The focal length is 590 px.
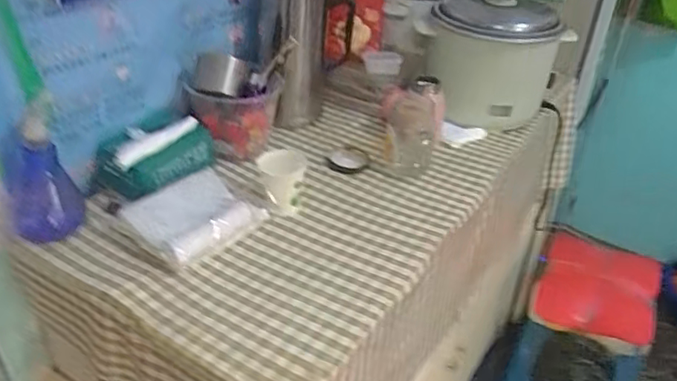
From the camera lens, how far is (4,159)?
0.78 metres

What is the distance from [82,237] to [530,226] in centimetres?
101.4

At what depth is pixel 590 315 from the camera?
1437mm

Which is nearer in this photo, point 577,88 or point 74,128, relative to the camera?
point 74,128

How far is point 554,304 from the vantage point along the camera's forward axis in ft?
4.78

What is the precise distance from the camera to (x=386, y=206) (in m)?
0.93

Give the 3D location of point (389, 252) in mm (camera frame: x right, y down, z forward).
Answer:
(73, 89, 845)

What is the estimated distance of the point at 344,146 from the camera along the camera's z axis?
3.634 feet

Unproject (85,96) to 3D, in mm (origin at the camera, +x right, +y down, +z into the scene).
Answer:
(-382, -142, 900)

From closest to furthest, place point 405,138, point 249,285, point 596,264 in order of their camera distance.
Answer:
point 249,285, point 405,138, point 596,264

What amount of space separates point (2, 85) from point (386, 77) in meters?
0.67

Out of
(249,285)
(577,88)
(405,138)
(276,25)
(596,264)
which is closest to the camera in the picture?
(249,285)

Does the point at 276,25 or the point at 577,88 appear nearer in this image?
the point at 276,25

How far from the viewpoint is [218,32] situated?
1.09 metres

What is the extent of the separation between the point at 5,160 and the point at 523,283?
132.8 cm

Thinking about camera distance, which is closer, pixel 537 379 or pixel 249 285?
pixel 249 285

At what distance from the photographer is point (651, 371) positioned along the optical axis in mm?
1749

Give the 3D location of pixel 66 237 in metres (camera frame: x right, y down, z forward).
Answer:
(-0.383, 0.066, 0.840)

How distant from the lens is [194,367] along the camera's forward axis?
0.67 meters

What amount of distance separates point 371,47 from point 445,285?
52.6 cm

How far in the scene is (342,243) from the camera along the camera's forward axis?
867 mm

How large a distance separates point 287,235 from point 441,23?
1.782ft

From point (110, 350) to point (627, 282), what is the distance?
1238 millimetres
